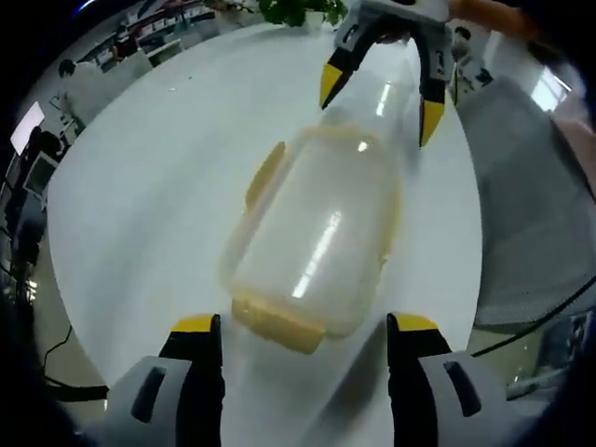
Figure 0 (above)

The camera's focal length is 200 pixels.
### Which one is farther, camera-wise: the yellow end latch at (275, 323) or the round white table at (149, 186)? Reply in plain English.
Between the yellow end latch at (275, 323) and the round white table at (149, 186), the one lying at greater depth is the round white table.

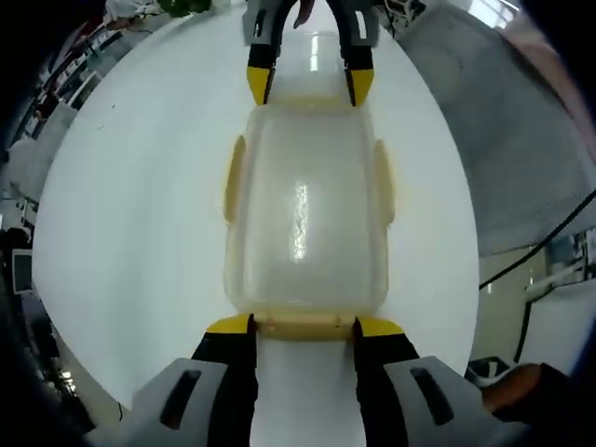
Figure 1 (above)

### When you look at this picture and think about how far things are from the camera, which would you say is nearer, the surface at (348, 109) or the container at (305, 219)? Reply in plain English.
Between the container at (305, 219) and the surface at (348, 109), the nearer to the camera turns out to be the container at (305, 219).

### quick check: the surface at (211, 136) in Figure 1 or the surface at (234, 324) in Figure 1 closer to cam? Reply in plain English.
Of the surface at (211, 136) in Figure 1 and the surface at (234, 324) in Figure 1, the lower depth value goes to the surface at (234, 324) in Figure 1.

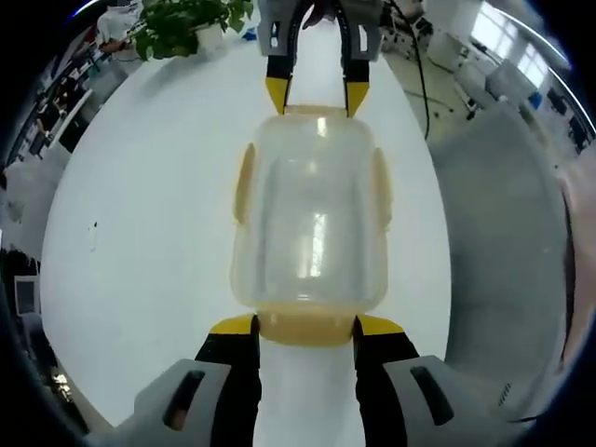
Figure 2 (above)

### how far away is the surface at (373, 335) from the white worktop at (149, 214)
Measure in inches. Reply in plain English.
The Euclidean distance from the white worktop at (149, 214) to the surface at (373, 335) measures 11.8 inches.

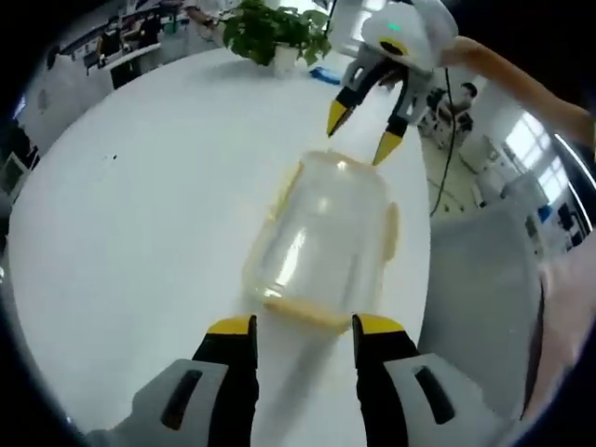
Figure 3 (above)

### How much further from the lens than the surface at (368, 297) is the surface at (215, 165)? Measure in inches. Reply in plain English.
Depth-wise, the surface at (215, 165) exceeds the surface at (368, 297) by 2.0 inches.

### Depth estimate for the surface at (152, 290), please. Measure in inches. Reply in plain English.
Seen from the camera, the surface at (152, 290) lies at a depth of 6.4 inches.

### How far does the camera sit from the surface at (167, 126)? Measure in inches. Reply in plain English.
Measured from the camera, the surface at (167, 126) is 11.7 inches away.

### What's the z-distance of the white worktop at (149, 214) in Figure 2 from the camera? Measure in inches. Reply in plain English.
The white worktop at (149, 214) in Figure 2 lies at roughly 8.7 inches from the camera.

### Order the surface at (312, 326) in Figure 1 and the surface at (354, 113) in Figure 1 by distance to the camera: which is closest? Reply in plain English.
In the depth comparison of the surface at (312, 326) in Figure 1 and the surface at (354, 113) in Figure 1, the closer one is the surface at (312, 326) in Figure 1.

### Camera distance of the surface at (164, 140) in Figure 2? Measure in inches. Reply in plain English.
The surface at (164, 140) in Figure 2 sits 10.5 inches from the camera.

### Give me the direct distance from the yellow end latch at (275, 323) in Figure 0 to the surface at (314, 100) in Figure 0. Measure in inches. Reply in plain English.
The vector from the yellow end latch at (275, 323) in Figure 0 to the surface at (314, 100) in Figure 0 has a length of 10.6 inches.

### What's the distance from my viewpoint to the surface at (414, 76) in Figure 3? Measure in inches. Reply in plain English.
Relative to the camera, the surface at (414, 76) in Figure 3 sits at a depth of 5.5 inches.

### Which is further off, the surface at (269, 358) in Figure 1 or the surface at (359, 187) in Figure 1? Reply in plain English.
For the surface at (269, 358) in Figure 1 versus the surface at (359, 187) in Figure 1, the deeper object is the surface at (359, 187) in Figure 1.

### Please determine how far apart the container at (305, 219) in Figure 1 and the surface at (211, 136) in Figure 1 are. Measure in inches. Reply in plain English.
The distance separating the container at (305, 219) in Figure 1 and the surface at (211, 136) in Figure 1 is roughly 4.9 inches.

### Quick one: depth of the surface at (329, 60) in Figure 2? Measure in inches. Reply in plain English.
The camera depth at the surface at (329, 60) in Figure 2 is 13.6 inches.

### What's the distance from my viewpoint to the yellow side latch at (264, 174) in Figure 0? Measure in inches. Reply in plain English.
The estimated depth of the yellow side latch at (264, 174) in Figure 0 from the camera is 7.0 inches.

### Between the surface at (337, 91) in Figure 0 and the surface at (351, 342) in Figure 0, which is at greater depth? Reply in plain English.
Of the surface at (337, 91) in Figure 0 and the surface at (351, 342) in Figure 0, the more distant from the viewpoint is the surface at (337, 91) in Figure 0.

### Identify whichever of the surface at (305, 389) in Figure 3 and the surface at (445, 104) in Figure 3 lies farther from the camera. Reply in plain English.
Between the surface at (305, 389) in Figure 3 and the surface at (445, 104) in Figure 3, the one lying at greater depth is the surface at (445, 104) in Figure 3.

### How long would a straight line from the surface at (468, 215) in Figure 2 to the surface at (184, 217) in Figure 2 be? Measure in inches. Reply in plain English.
Going straight from the surface at (468, 215) in Figure 2 to the surface at (184, 217) in Figure 2 covers 16.0 inches.

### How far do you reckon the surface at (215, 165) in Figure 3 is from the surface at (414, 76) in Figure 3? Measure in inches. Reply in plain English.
The Euclidean distance from the surface at (215, 165) in Figure 3 to the surface at (414, 76) in Figure 3 measures 11.3 inches.

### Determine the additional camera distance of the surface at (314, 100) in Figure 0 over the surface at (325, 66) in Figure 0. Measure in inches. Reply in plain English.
Taking the surface at (325, 66) in Figure 0 as the reference, the surface at (314, 100) in Figure 0 is farther away by 3.4 inches.

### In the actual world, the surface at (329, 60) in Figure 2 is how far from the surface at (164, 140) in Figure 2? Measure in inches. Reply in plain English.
In the real scene, the surface at (329, 60) in Figure 2 and the surface at (164, 140) in Figure 2 are separated by 15.7 inches, point to point.

